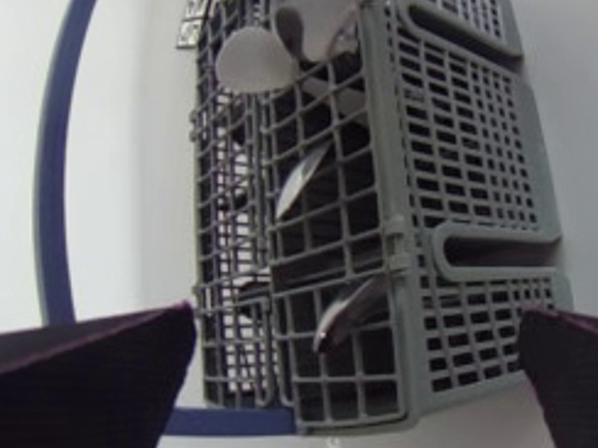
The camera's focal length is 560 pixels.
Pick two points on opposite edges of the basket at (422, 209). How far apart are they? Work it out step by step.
Real size ~ 17.6 cm
Opposite edges: (198, 178), (542, 149)
Apparent size = sqrt((542 - 198)**2 + (178 - 149)**2) = 345 px
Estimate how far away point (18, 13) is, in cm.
70.6
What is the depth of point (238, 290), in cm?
24.4
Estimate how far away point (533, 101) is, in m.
0.27
